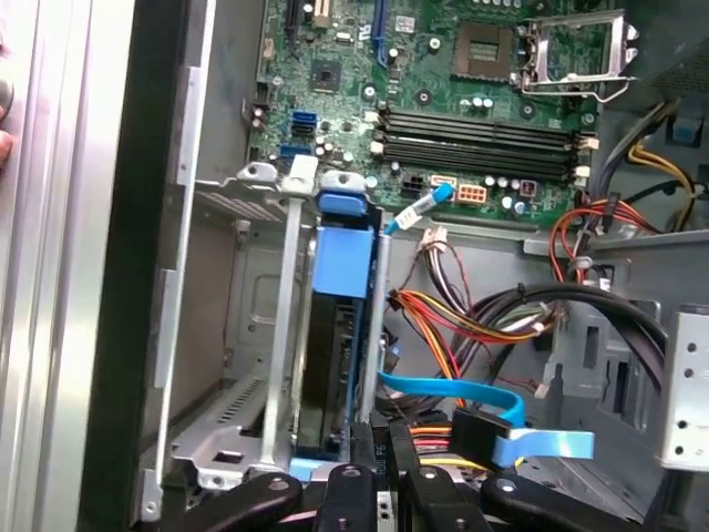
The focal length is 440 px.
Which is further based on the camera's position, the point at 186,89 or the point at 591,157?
the point at 591,157

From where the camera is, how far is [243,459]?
7.33 inches

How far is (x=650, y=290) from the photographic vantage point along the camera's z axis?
236 millimetres

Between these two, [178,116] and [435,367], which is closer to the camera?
[178,116]

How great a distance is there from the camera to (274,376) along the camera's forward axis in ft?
0.581

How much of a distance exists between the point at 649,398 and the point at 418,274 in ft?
0.521

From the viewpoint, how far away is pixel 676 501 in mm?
185

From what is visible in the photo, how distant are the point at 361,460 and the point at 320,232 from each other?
86mm

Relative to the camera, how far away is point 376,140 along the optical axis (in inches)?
11.69

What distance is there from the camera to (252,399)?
26.4 centimetres

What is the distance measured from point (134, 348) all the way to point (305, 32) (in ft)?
0.843

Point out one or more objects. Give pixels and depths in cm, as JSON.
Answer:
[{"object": "green motherboard", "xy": [443, 100], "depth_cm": 31.4}, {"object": "dark disk", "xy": [330, 367], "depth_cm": 17.8}]

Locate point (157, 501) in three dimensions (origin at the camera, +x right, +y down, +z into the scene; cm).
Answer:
(-7.4, 8.7, 16.4)

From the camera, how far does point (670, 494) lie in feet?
0.608

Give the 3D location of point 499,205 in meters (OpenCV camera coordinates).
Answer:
(0.103, -0.047, 0.312)

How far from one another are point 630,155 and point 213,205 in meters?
0.269

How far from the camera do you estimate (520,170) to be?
308 millimetres
